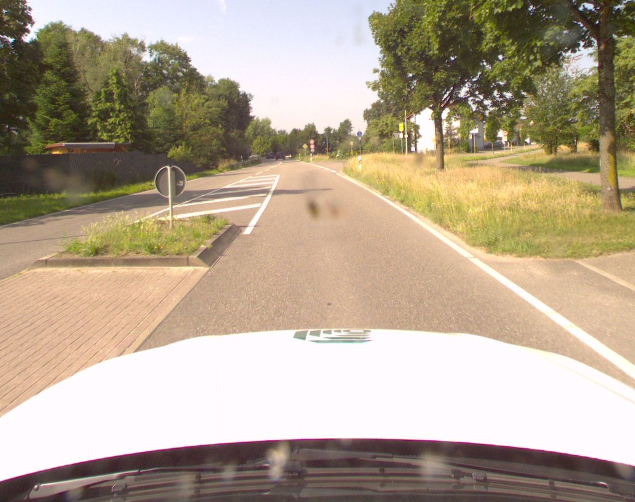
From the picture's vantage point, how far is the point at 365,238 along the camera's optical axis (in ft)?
25.3

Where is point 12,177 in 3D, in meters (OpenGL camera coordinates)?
(-11.49, 2.76, -17.92)

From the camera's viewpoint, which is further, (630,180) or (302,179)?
(302,179)

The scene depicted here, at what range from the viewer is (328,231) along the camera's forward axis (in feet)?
27.5

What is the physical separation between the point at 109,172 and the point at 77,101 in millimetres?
8939

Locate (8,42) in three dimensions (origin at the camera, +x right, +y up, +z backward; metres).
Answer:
(-9.70, 6.36, -14.05)

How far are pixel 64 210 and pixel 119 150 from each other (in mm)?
13185

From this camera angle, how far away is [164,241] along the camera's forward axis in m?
6.78

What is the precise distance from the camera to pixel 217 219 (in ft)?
28.4

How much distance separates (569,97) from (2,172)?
32821mm

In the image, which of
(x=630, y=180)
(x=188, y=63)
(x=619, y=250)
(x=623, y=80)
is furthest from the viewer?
(x=188, y=63)

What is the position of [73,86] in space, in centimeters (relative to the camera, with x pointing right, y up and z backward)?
(-1492, 987, -2791)

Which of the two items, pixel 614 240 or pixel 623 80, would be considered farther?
pixel 623 80

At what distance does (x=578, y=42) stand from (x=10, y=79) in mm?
16903

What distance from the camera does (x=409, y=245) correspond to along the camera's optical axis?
7.07 meters

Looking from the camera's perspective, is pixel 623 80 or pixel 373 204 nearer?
pixel 373 204

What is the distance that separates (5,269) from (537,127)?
34.8m

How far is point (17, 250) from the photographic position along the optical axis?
7.56 metres

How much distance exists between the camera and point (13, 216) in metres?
12.0

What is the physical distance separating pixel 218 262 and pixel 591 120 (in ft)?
101

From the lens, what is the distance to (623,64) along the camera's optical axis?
80.7ft

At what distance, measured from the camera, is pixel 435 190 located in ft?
37.6

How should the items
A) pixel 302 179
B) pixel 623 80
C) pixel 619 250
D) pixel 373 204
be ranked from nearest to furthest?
1. pixel 619 250
2. pixel 373 204
3. pixel 302 179
4. pixel 623 80
